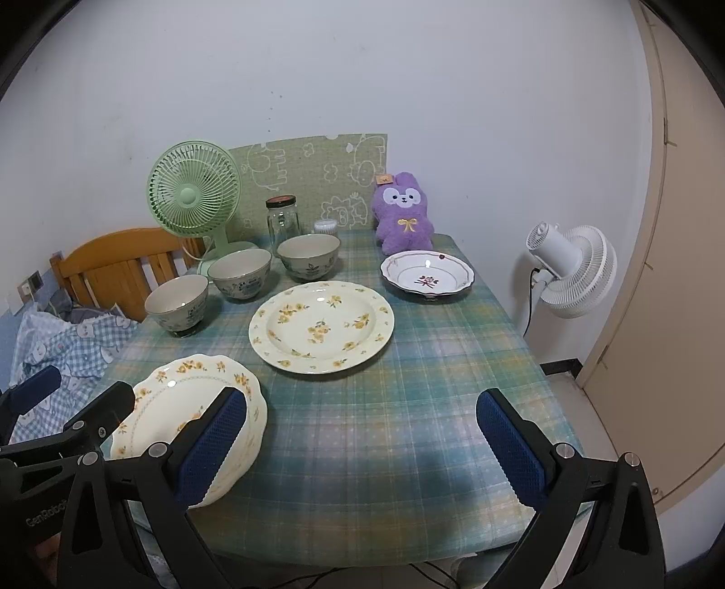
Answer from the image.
The z-distance from the camera to point <509, 96> is 51.4 cm.
Between point <448, 177> and point <486, 443>, the one lying at greater depth is point <448, 177>.
The distance of point <331, 146> from point <486, 443> is about 70.2 cm.
Measured point to point, point <158, 133> and point <448, 177> are 86.0 cm apart.
Along the camera's viewing axis, point <418, 449> is 25.9 cm out.
